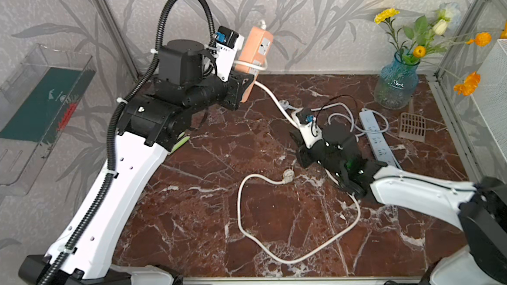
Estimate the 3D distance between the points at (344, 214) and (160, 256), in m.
0.499
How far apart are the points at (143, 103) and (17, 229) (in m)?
0.536
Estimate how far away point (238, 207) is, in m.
0.836
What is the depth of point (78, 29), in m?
0.936
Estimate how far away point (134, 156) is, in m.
0.435
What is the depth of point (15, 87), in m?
0.700
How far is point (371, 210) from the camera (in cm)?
89.4
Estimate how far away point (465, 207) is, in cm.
46.5
